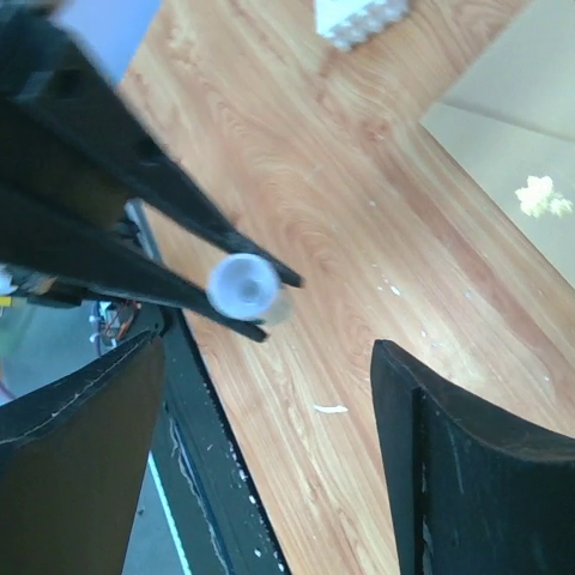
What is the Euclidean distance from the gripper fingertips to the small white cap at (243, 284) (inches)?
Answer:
0.8
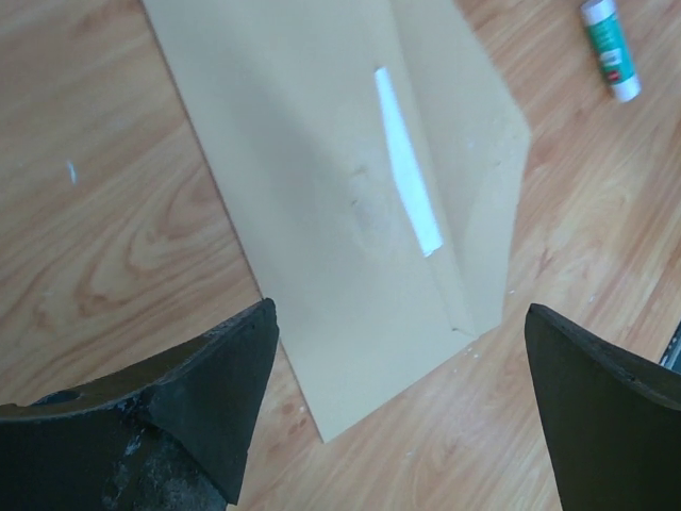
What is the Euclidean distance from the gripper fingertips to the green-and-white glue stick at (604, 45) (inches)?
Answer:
11.0
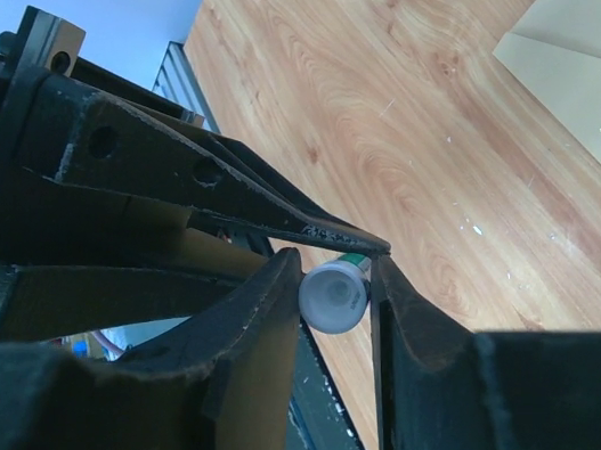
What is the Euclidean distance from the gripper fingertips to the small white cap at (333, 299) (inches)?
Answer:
0.6
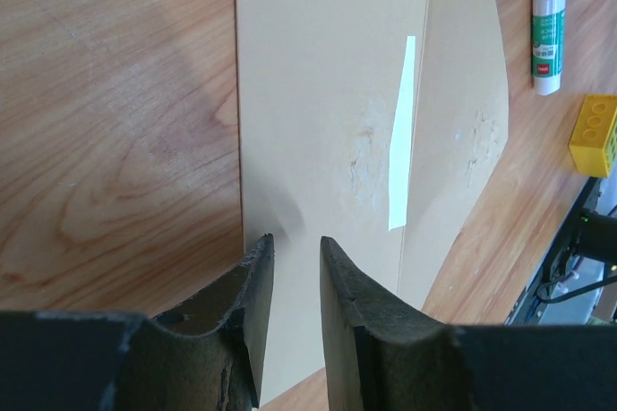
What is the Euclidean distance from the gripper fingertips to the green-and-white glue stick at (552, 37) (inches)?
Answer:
10.2
